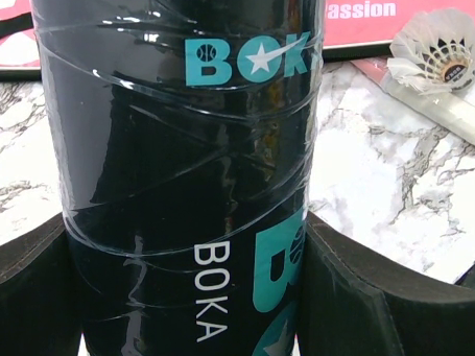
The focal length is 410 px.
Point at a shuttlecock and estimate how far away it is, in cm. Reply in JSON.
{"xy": [437, 49], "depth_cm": 32.4}
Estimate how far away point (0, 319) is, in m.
0.074
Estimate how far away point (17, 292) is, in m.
0.081
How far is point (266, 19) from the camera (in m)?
0.075
